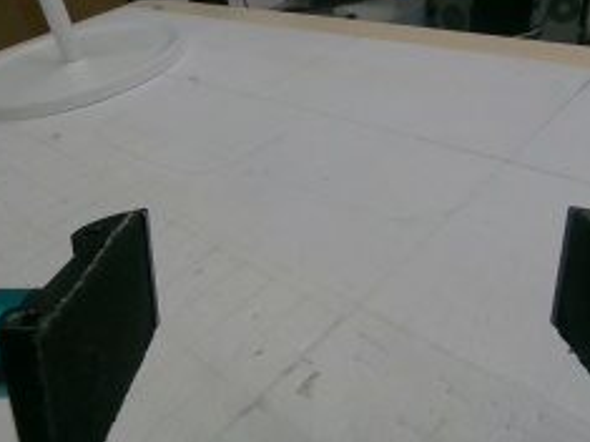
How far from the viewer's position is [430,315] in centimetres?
20.5

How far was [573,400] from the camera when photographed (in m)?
0.167

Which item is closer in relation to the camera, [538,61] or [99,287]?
[99,287]

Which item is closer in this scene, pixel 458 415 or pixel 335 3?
pixel 458 415

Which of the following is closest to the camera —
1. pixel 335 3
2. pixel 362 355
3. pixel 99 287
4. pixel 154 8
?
pixel 99 287

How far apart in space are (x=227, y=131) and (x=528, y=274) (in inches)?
8.61

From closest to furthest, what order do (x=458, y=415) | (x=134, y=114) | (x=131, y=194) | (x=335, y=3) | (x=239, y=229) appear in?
(x=458, y=415), (x=239, y=229), (x=131, y=194), (x=134, y=114), (x=335, y=3)

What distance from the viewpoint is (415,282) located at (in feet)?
0.722

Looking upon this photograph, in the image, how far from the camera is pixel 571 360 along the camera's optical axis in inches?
7.04

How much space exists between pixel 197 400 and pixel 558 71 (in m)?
0.310

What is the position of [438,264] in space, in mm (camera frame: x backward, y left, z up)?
(-226, -59, -18)

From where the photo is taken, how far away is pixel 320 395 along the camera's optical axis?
184 mm

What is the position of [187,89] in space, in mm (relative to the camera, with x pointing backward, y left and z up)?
(-440, 87, 106)

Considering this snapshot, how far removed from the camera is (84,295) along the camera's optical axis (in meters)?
0.076

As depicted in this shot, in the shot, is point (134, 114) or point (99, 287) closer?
point (99, 287)

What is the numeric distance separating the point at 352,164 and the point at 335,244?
2.78 inches

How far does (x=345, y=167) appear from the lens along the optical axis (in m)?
0.301

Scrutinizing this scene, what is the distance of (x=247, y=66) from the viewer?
1.511 ft

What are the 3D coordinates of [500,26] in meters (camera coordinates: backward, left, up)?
(-1.635, -0.621, 0.587)

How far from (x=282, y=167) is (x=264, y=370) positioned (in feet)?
0.471

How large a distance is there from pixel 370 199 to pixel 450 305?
0.081 meters

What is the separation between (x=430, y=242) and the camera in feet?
0.782

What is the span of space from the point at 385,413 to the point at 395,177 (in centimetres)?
14.1
